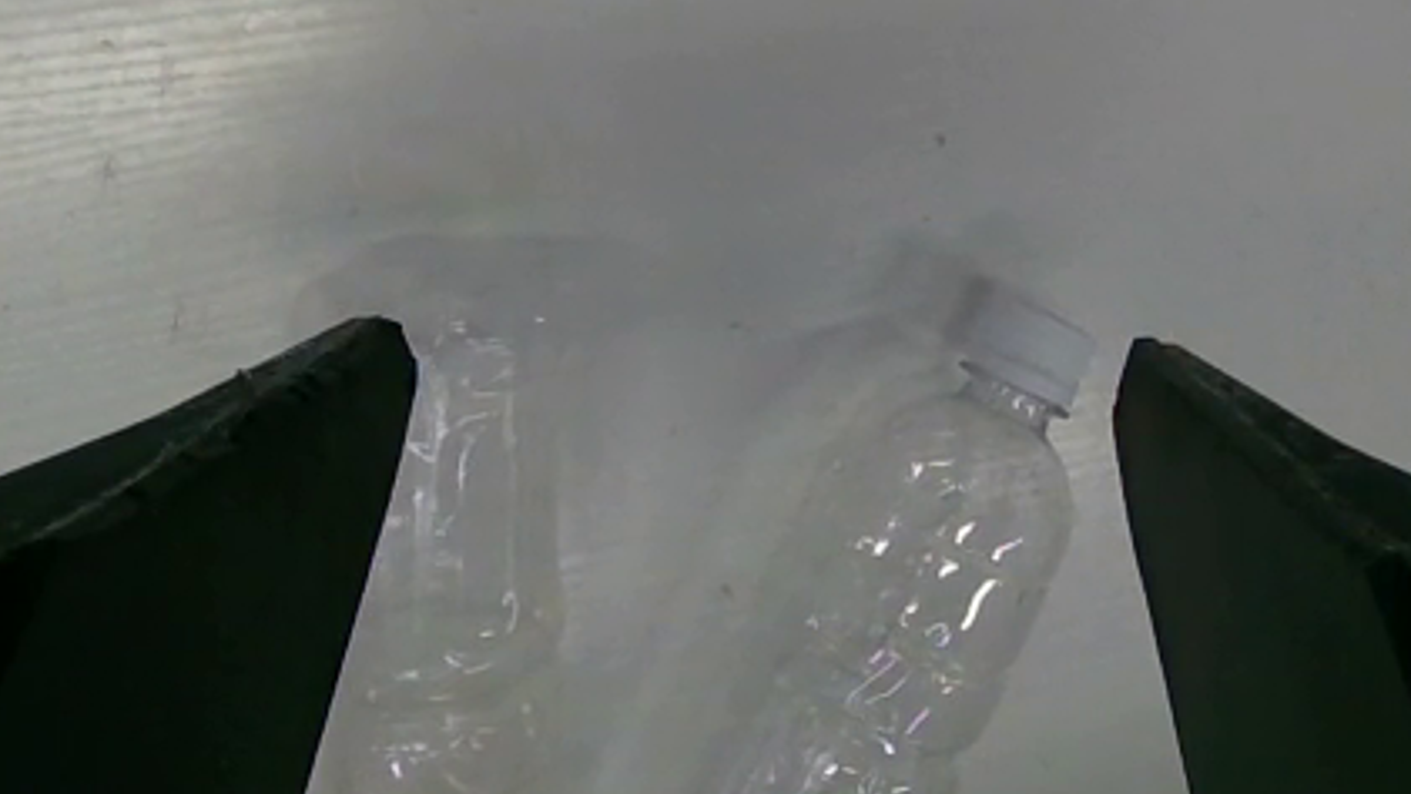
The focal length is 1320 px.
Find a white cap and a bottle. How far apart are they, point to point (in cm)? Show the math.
White cap: at (1017, 343), depth ≈ 38.5 cm
Bottle: at (933, 531), depth ≈ 38.6 cm
Offset across the image ≈ 6.0 cm
Depth offset = 38.6 - 38.5 = 0.1 cm
Total distance = √(offset across the image² + depth offset²) = √(6.0² + 0.1²) = 6.0 cm
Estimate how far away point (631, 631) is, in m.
0.363
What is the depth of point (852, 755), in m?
0.390
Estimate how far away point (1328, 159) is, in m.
0.409
